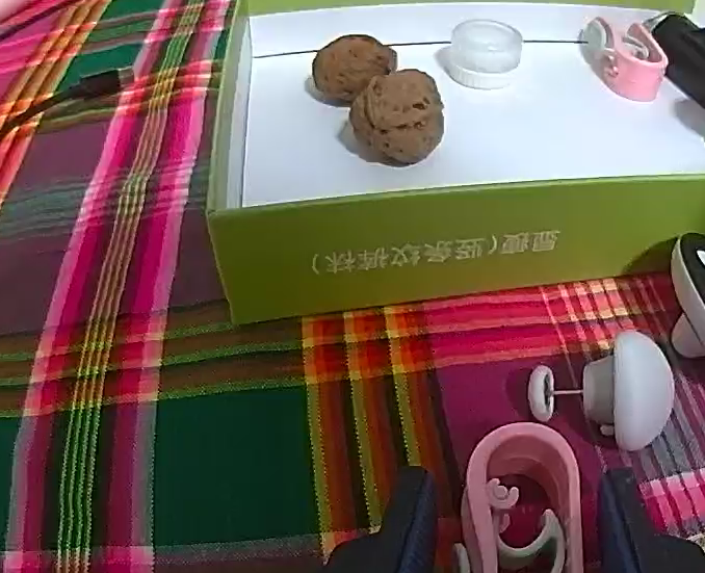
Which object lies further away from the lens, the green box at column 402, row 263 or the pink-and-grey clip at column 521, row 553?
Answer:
My answer is the green box.
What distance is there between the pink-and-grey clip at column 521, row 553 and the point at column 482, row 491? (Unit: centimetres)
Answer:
~1.5 cm
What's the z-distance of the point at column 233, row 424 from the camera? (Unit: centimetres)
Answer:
14.2 cm from the camera.
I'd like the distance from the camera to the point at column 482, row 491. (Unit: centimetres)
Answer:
It's about 10.9 cm away.
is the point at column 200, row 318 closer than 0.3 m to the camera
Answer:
yes
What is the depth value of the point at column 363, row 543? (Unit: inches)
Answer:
It's 3.6 in away.
